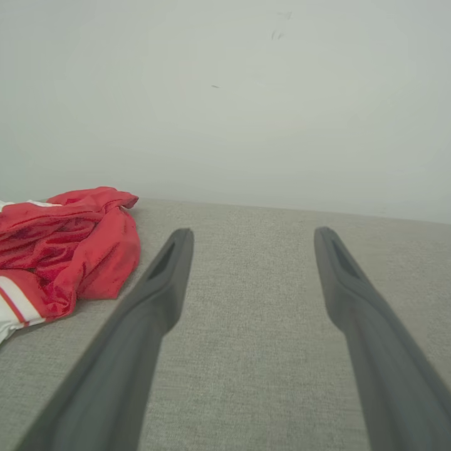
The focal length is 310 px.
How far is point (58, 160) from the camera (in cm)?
64.4
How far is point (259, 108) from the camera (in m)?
0.578
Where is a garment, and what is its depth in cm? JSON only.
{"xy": [33, 254], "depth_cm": 26.8}
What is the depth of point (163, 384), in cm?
21.5
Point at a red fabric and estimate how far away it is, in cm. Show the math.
Pixel: (64, 248)
Opposite edges: (29, 203), (46, 317)
Size in pixels = √((46 - 29)² + (317 - 203)²) = 115 px
Physical size ≈ 10.2 cm
Depth = focal length · physical size / size in pixels = 310 · 10.2 / 115 = 27.5 cm
